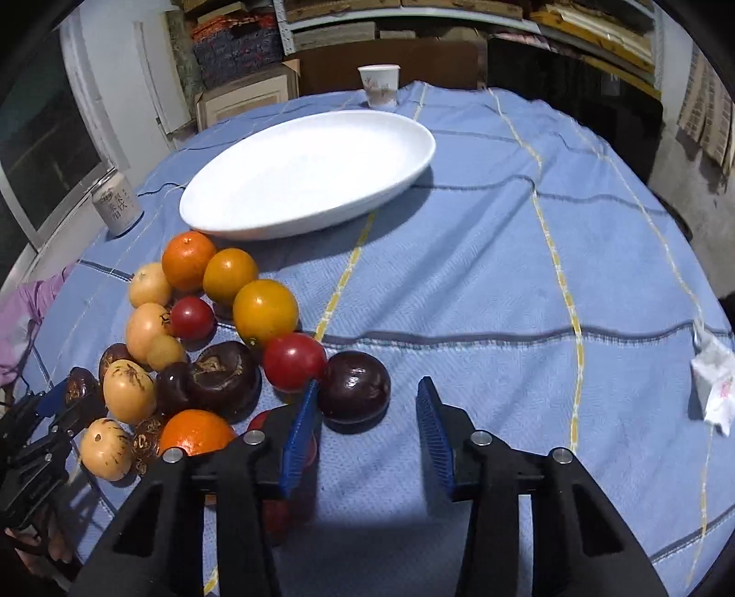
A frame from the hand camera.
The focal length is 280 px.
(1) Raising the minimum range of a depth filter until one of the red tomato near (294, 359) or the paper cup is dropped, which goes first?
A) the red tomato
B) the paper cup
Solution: A
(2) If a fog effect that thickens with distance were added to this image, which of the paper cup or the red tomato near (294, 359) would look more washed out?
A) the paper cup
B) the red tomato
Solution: A
